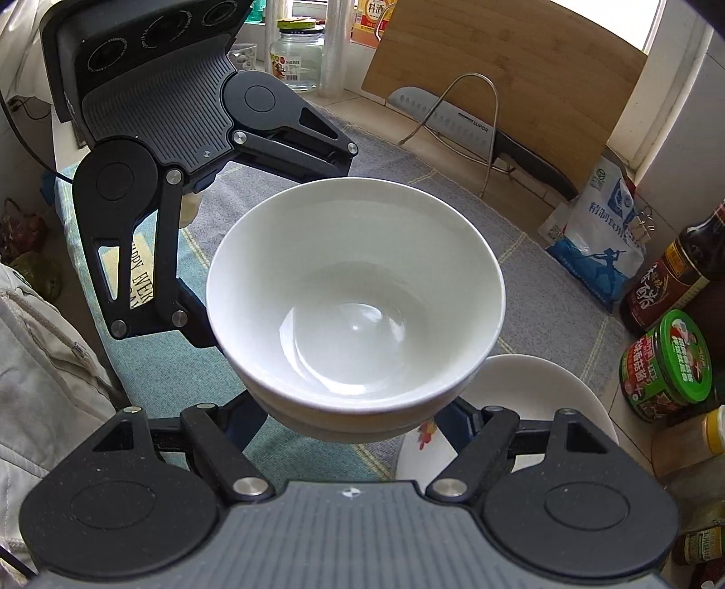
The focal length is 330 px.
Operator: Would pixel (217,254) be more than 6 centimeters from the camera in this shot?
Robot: Yes.
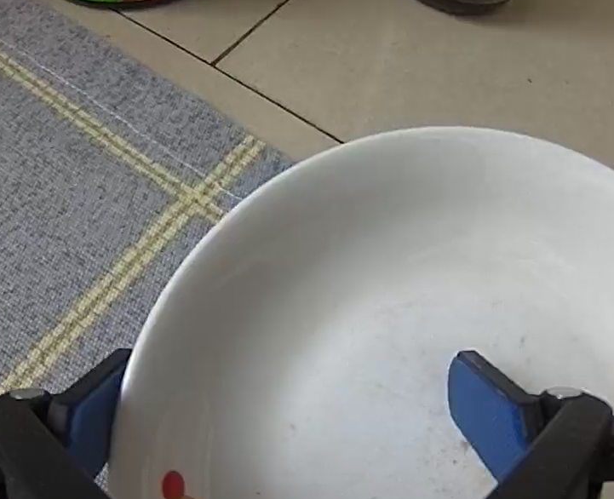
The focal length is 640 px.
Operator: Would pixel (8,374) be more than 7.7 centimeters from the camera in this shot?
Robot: Yes.
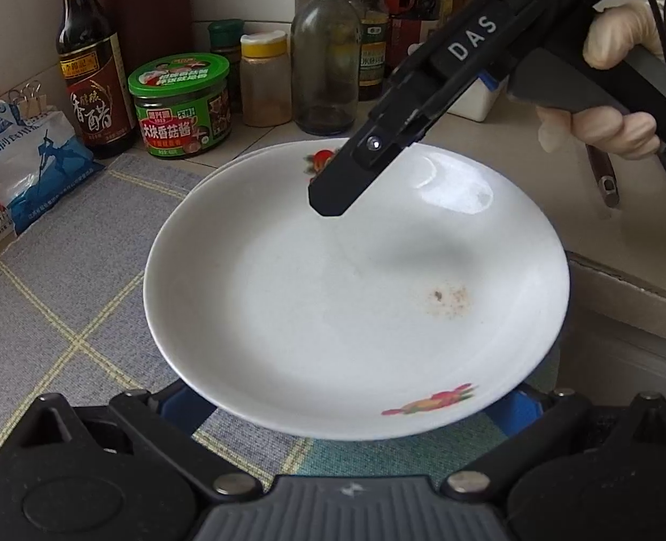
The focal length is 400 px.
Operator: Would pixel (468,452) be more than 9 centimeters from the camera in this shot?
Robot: Yes.
